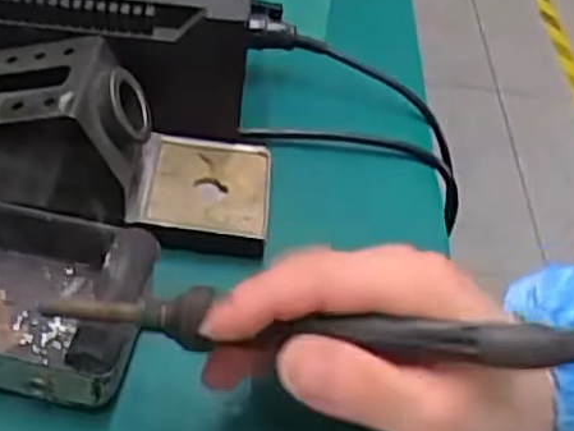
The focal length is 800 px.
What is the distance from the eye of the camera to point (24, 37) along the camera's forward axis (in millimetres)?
384

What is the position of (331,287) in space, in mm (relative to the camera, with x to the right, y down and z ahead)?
(14, 23, 264)

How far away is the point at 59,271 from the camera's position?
36.3 centimetres

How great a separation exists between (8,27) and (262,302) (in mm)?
216

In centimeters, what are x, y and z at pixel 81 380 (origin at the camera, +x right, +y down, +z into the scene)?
(-7.9, 6.4, 30.3)

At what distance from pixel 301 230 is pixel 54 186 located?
0.198 metres

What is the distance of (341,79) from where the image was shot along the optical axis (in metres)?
0.497

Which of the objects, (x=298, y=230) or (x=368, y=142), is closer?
(x=368, y=142)

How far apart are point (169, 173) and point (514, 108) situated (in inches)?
63.05

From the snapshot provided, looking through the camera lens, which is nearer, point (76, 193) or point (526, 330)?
point (526, 330)

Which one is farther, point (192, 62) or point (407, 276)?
point (192, 62)

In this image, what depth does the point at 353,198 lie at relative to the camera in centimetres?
53.8

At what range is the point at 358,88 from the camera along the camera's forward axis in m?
0.496

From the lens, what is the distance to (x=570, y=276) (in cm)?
32.8

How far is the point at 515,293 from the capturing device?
13.68 inches

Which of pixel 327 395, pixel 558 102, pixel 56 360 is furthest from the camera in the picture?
pixel 558 102

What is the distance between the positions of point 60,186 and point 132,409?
134 millimetres

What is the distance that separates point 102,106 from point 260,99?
0.491 feet

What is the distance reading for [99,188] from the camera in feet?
1.336

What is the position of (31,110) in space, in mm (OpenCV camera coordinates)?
(-113, -47, 343)

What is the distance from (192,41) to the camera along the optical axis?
422 mm

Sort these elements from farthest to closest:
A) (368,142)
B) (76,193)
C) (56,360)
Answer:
(368,142)
(76,193)
(56,360)

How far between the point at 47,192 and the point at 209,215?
0.286 ft
